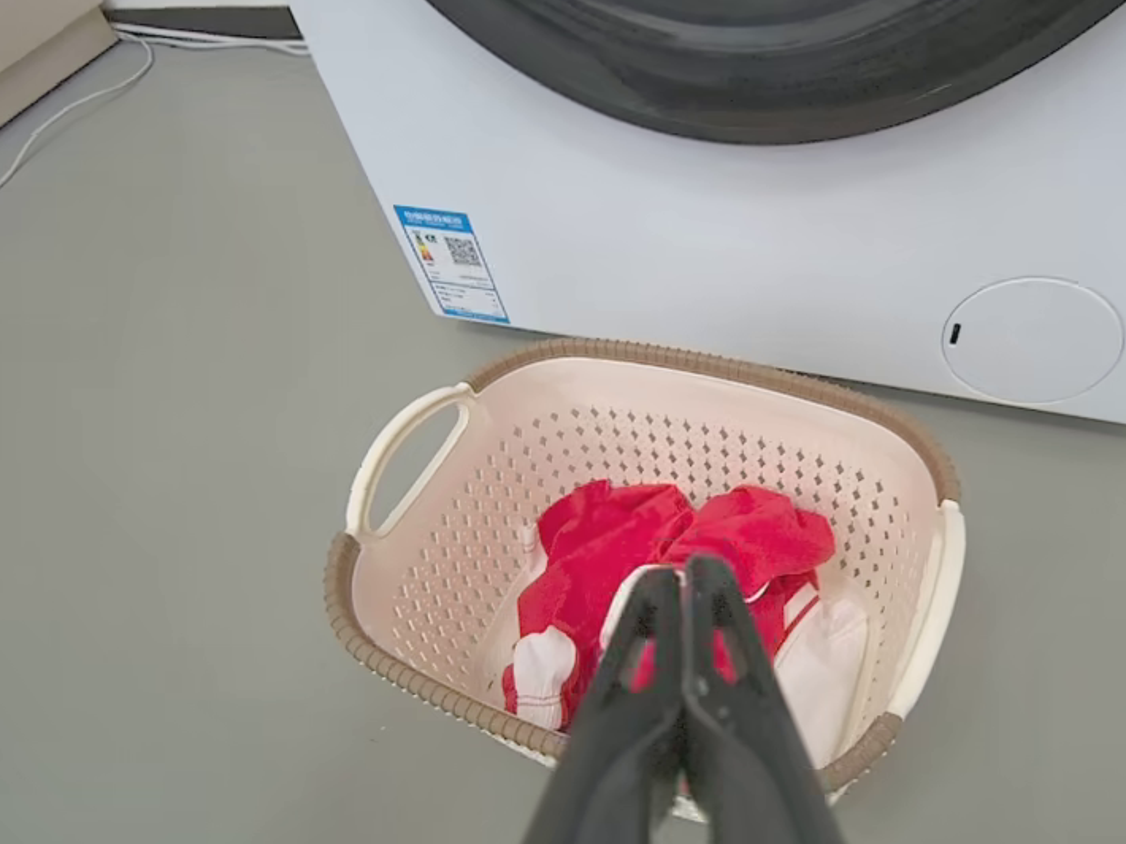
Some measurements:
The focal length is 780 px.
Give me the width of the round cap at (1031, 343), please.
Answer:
0.113 m
